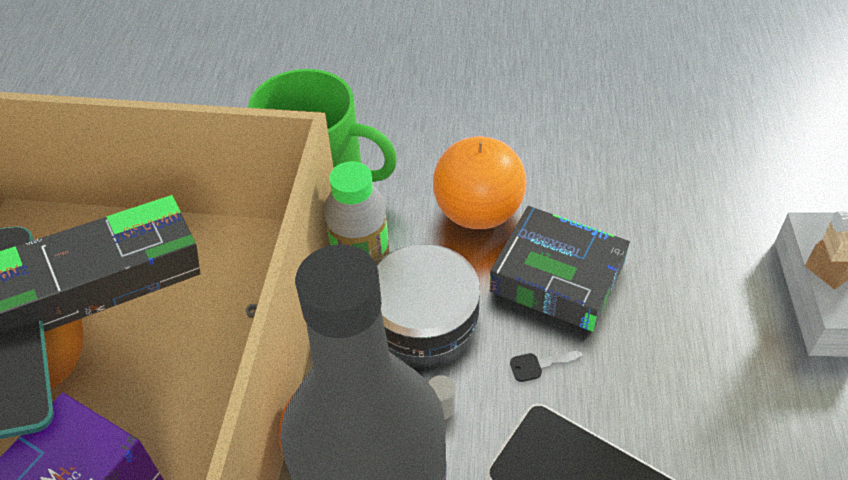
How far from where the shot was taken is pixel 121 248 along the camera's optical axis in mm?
568

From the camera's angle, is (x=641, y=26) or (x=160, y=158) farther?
(x=641, y=26)

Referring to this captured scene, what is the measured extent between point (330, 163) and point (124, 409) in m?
0.233

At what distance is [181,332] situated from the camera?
25.80 inches

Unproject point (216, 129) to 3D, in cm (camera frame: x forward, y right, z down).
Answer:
(65.0, -15.6, -8.3)

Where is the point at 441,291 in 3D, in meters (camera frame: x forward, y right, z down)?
(0.633, 0.013, 0.038)

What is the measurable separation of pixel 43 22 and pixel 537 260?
1.969 ft

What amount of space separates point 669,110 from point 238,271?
41.6 cm

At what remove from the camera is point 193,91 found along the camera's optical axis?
2.740 ft

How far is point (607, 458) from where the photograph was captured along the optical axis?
1.890 ft

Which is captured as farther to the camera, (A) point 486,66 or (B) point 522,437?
(A) point 486,66

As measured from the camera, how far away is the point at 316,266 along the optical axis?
0.314 m

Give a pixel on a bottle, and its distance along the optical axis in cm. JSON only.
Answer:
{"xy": [356, 211], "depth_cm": 62.1}

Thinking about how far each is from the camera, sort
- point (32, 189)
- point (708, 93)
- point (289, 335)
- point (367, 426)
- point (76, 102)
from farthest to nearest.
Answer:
point (708, 93) → point (32, 189) → point (76, 102) → point (289, 335) → point (367, 426)

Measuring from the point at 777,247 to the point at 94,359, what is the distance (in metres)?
0.535

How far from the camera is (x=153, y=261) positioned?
1.866 ft

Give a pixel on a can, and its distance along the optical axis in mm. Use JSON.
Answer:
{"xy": [427, 299], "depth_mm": 629}

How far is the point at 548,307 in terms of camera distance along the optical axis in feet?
2.142

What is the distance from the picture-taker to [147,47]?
2.888 ft
